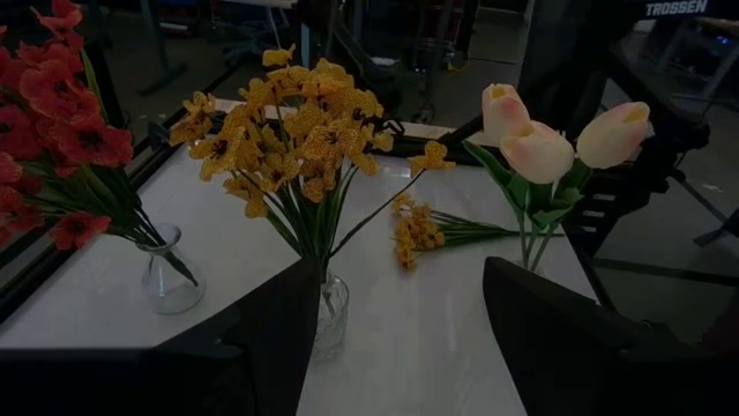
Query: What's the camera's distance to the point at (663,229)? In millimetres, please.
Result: Depth: 2183 millimetres.
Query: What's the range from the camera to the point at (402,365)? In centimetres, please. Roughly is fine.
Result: Maybe 42 centimetres.
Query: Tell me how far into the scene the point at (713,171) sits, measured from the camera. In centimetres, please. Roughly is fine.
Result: That's 285 centimetres.
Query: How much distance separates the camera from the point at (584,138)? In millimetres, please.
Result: The camera is 239 millimetres from the point at (584,138).
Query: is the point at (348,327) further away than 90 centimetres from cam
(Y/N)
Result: N
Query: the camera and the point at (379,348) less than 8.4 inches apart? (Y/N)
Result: N
